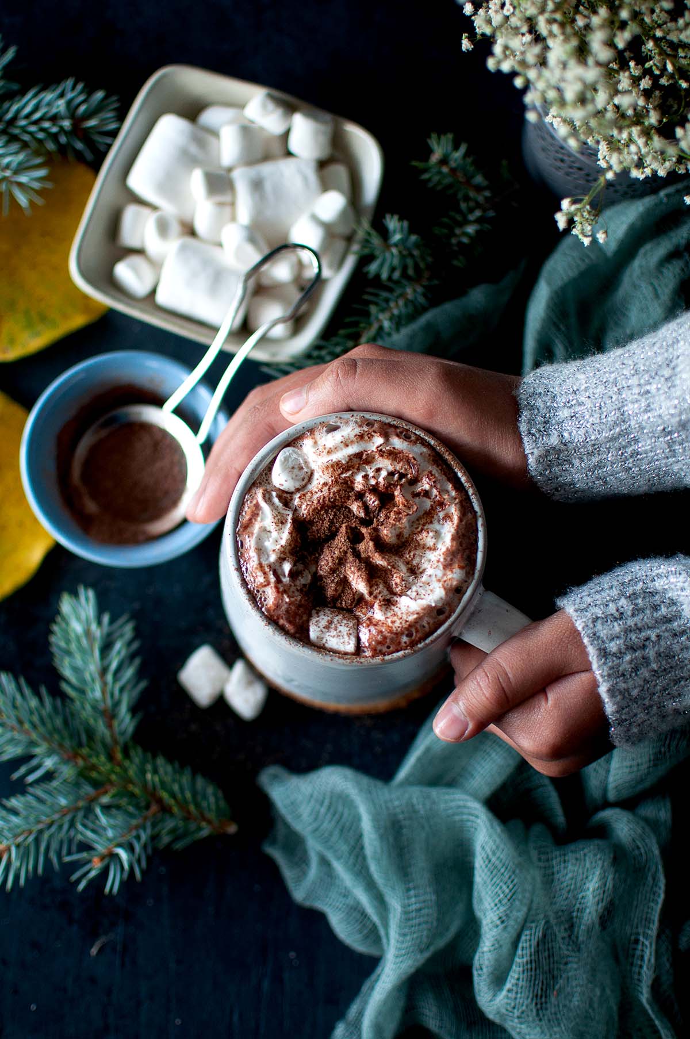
the hot chocolate how wide
(A) 8 cm
(B) 66 cm
(C) 33 cm
(D) 16 cm
A
how far between the hot chocolate at pixel x=357, y=537 and the square white dish at pixel x=113, y=196
(A) 46 cm
(B) 95 cm
(C) 11 cm
(D) 22 cm
D
Find the distance between the grey ceramic mug at pixel x=339, y=667 and the pile of marshmallow at pixel x=233, y=209.
(A) 51 cm
(B) 23 cm
(C) 11 cm
(D) 5 cm
B
Does the pile of marshmallow at pixel x=233, y=209 measure less than 7 cm from side to side?
(A) No
(B) Yes
A
How much is the width of the square white dish?
(A) 13 cm
(B) 19 cm
A
Does the grey ceramic mug at pixel x=339, y=667 measure less than 6.3 cm from side to side?
(A) No
(B) Yes
A
